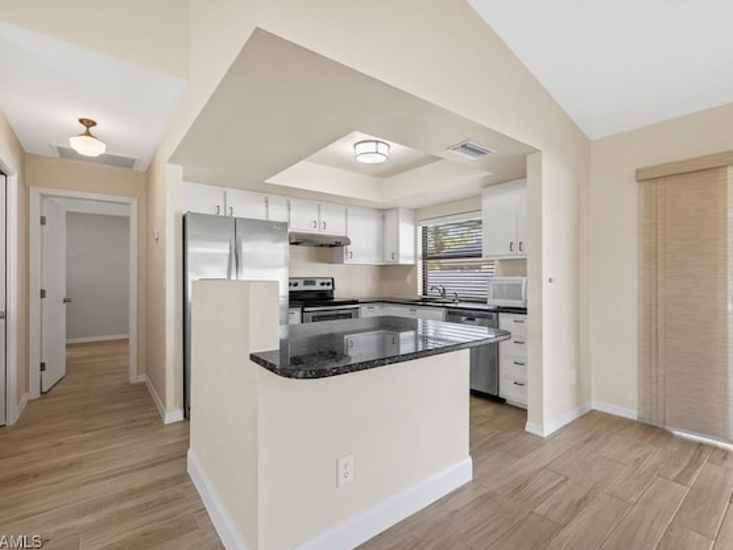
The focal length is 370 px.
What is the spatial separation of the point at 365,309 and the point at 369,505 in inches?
119

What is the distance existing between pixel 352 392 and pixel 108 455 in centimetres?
205

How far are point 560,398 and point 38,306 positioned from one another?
16.6ft

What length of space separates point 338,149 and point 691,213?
116 inches

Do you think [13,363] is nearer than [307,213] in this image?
Yes

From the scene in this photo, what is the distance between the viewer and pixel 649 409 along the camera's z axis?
117 inches

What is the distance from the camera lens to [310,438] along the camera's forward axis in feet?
5.06

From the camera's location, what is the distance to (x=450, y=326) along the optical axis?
2260mm

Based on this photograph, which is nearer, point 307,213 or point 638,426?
point 638,426

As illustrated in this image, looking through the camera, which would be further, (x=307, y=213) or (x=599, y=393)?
(x=307, y=213)

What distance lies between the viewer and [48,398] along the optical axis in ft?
12.5

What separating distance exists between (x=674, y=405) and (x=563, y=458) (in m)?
1.17

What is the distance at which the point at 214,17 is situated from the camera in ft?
6.37

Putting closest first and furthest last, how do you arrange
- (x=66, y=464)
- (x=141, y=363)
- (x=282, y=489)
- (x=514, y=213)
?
(x=282, y=489), (x=66, y=464), (x=514, y=213), (x=141, y=363)

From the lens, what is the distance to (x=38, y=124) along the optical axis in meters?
3.03

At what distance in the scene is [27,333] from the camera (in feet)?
12.2

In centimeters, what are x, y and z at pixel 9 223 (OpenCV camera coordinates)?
(-290, -42, 307)

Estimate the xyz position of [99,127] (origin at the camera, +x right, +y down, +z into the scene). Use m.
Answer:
(-2.20, -1.22, 3.10)

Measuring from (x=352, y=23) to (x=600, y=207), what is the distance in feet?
8.89

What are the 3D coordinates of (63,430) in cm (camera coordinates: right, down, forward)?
(-242, 125, 300)

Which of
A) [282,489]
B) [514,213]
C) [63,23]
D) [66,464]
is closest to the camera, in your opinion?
[282,489]

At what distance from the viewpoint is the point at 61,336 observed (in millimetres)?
4467

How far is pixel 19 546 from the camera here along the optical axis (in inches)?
66.6
